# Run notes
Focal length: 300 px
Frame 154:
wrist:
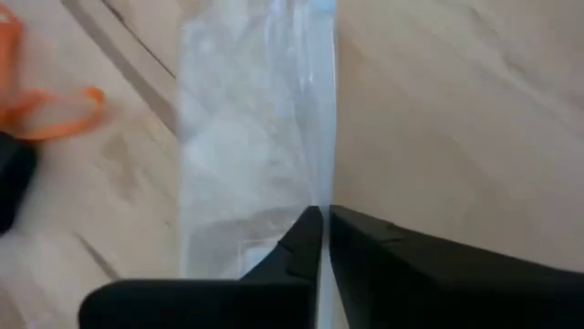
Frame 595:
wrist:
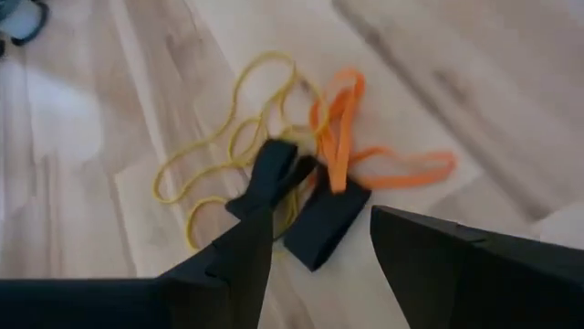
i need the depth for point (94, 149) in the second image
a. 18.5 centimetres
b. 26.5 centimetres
b. 26.5 centimetres
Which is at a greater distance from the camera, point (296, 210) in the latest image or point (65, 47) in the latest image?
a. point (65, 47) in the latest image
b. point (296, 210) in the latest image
a. point (65, 47) in the latest image
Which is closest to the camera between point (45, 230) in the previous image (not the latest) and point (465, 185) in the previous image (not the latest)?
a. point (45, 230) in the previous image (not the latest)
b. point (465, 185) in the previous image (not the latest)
b. point (465, 185) in the previous image (not the latest)
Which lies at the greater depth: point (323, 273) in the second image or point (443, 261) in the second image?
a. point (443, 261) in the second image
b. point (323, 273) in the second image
b. point (323, 273) in the second image
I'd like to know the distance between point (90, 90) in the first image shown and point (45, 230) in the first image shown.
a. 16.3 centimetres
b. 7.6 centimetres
b. 7.6 centimetres
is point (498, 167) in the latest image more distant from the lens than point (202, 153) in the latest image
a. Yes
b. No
b. No
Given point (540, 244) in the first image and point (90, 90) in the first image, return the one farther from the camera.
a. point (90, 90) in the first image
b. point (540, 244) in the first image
a. point (90, 90) in the first image
